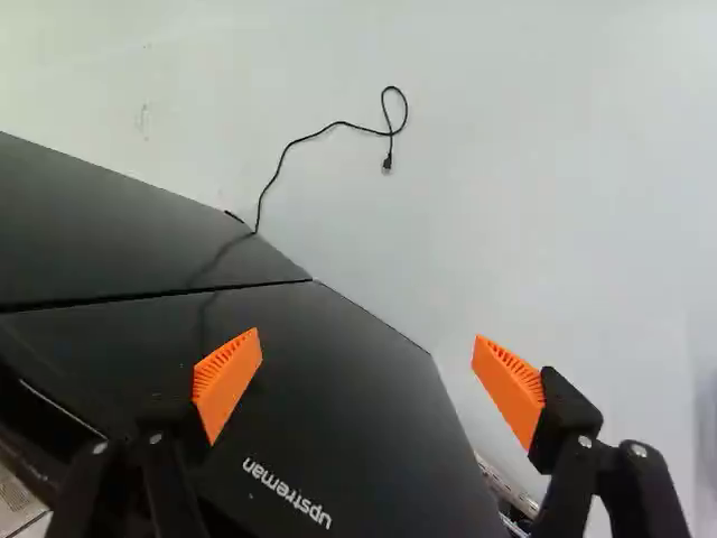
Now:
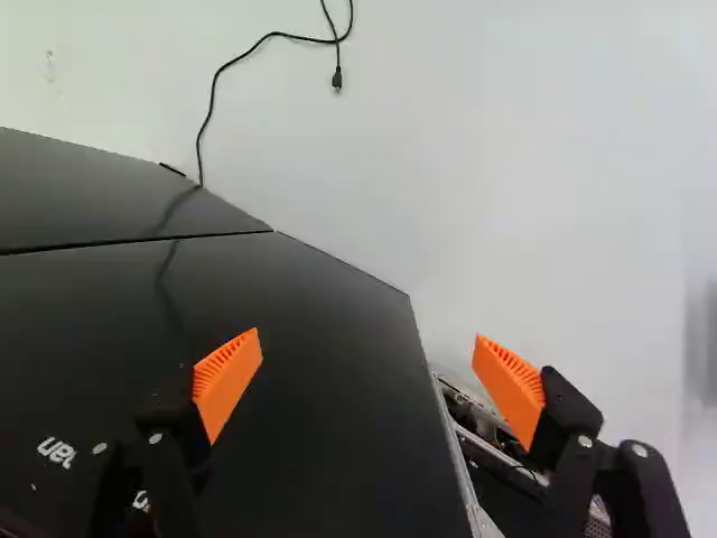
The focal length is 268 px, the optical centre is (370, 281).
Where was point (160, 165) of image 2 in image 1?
[225, 212]
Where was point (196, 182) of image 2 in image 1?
[252, 229]
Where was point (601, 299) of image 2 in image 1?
[614, 379]
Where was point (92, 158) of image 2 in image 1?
[183, 207]
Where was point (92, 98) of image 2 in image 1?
[176, 149]
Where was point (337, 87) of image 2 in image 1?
[387, 169]
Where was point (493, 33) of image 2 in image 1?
[521, 142]
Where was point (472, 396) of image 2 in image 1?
[487, 466]
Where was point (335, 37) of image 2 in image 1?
[390, 131]
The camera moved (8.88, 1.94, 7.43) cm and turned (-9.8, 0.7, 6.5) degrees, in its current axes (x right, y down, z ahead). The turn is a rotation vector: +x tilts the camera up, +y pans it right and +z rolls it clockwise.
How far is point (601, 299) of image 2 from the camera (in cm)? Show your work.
In image 1: (614, 379)
Lens distortion: small
With the camera's turn undone = (614, 379) rotated by (9.8, -0.7, -6.5) degrees = (606, 303)
Parallax in x = 606 − 601 = 5 px, too small to triangulate
Depth by eye ≈ 83.7 cm
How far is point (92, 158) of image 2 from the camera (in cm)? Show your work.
In image 1: (183, 207)
Lens distortion: too large to triangulate
Depth by eye ≈ 54.7 cm
